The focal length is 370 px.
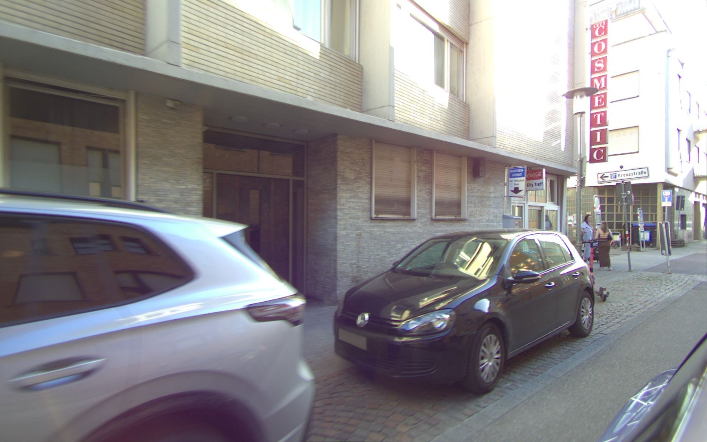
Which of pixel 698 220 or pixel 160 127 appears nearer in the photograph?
pixel 160 127

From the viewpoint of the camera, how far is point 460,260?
14.9ft

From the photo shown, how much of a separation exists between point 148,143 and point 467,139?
6153 millimetres

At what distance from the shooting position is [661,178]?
20.1 m

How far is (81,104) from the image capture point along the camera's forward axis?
15.2 feet

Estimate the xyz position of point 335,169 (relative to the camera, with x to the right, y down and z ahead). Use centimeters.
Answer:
(-25, -85, 680)

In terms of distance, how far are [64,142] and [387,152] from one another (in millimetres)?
5327

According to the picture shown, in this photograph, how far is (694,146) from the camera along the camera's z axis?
24.8m

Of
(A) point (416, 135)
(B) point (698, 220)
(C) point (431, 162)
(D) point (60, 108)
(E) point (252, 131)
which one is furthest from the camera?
(B) point (698, 220)

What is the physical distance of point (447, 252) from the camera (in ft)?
15.6

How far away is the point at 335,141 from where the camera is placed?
6776mm

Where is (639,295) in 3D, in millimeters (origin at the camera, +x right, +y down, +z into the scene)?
(6079, 1579, 7644)

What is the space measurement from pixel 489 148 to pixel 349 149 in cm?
372

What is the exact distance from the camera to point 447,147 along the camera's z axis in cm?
830

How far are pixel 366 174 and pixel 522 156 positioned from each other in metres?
4.90

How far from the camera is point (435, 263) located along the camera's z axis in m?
5.32

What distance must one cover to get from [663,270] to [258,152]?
12.4 metres

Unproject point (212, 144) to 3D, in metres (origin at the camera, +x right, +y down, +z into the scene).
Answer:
(-3.40, -1.73, 9.12)

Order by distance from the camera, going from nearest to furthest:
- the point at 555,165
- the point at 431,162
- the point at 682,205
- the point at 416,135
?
the point at 416,135 → the point at 431,162 → the point at 555,165 → the point at 682,205

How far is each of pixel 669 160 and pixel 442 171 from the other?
19.2m

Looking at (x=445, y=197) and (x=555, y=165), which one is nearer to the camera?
(x=445, y=197)

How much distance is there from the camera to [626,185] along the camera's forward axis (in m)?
22.5

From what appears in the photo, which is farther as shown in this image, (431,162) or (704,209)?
(704,209)
